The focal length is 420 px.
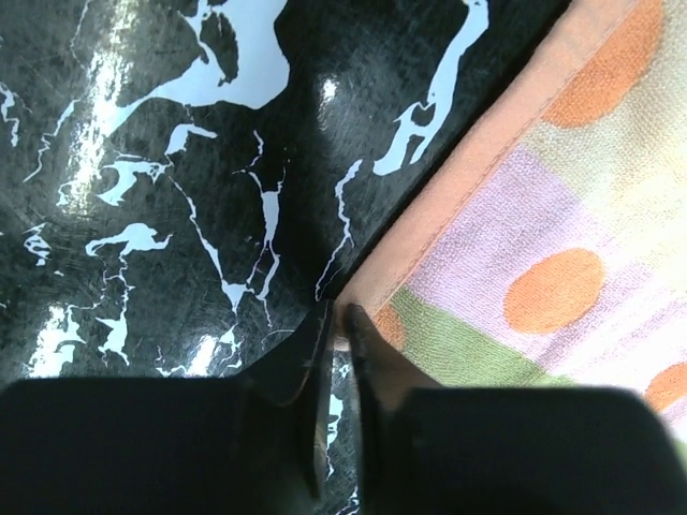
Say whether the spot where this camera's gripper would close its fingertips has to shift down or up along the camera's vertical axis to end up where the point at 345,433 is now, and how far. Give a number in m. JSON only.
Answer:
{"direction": "down", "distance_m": 0.062}

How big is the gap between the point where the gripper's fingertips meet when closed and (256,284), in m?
0.032

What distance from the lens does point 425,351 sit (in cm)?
17.2

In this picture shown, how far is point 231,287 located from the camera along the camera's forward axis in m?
0.138

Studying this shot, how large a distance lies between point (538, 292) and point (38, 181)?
0.560 ft

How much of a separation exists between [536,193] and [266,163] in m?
0.089

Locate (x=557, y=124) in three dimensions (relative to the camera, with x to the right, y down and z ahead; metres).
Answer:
(0.065, -0.042, 0.128)

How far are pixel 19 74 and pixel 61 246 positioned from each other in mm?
45

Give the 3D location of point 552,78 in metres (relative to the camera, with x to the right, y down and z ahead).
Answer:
(0.060, -0.053, 0.119)

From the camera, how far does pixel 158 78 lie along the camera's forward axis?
100mm

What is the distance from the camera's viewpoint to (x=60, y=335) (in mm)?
134

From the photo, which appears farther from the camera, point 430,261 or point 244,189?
point 430,261

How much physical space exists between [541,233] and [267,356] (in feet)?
0.358

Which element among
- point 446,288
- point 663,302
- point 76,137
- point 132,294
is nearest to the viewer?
point 76,137

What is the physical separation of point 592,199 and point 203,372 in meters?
0.154

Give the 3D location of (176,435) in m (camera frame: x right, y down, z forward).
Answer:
(-0.013, 0.013, 0.031)

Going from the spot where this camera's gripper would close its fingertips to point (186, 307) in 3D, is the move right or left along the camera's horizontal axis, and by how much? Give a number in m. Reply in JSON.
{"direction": "left", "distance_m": 0.051}

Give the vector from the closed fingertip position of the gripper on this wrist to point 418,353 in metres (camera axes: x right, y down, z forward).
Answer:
(0.032, 0.018, 0.022)

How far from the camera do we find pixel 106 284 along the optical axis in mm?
127

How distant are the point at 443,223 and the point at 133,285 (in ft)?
0.331

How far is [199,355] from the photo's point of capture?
15.1cm

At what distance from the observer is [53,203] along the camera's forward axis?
0.364 ft

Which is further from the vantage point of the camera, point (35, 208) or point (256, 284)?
point (256, 284)

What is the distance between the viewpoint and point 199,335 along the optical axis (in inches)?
5.74

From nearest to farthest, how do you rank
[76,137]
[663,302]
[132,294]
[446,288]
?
[76,137]
[132,294]
[446,288]
[663,302]

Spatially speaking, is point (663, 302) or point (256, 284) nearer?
point (256, 284)

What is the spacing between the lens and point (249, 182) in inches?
4.71
